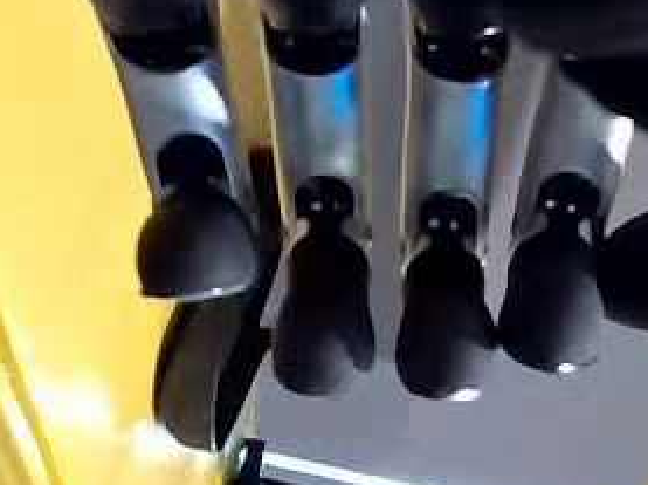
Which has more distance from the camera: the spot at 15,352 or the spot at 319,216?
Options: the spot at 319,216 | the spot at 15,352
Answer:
the spot at 15,352
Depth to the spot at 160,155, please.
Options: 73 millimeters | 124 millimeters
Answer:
124 millimeters
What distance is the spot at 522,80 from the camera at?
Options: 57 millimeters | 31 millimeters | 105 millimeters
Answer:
105 millimeters
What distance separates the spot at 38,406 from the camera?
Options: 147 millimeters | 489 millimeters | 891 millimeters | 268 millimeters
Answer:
268 millimeters
